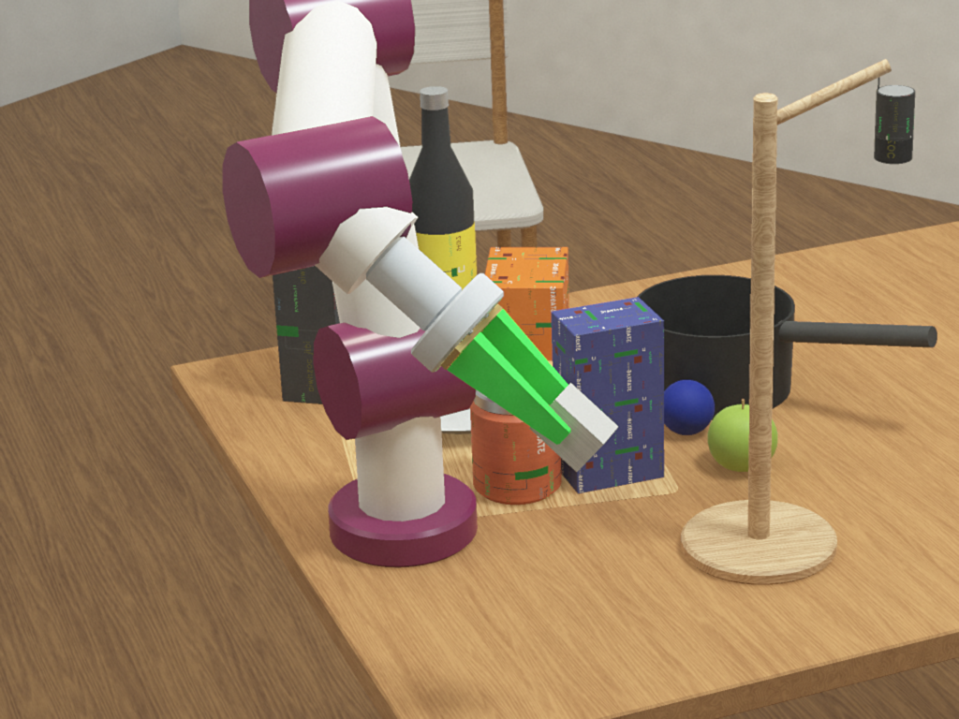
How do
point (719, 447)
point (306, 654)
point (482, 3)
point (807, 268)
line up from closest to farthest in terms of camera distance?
point (719, 447) → point (807, 268) → point (306, 654) → point (482, 3)

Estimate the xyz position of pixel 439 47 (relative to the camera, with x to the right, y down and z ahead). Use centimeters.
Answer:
(-7.5, -59.0, 427.3)

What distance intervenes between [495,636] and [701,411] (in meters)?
0.423

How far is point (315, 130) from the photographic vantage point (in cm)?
176.0

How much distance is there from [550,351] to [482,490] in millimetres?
334

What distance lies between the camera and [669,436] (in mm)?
2316

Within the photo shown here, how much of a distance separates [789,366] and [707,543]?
0.356 m

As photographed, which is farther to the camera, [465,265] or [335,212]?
[465,265]

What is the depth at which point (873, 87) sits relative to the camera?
208.33 inches

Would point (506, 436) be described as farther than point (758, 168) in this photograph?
Yes

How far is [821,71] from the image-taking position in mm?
5364

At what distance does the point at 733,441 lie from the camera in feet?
7.226

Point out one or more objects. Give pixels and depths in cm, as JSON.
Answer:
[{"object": "box", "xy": [618, 385], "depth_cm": 217.4}, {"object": "pot", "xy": [730, 315], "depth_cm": 247.1}]

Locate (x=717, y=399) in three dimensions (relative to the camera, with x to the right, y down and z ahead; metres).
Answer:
(0.246, 0.041, 2.337)

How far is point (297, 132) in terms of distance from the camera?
1.758 m

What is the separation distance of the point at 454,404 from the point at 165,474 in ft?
7.064

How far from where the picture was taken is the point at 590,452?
1755 millimetres

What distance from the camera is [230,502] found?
403.1 cm
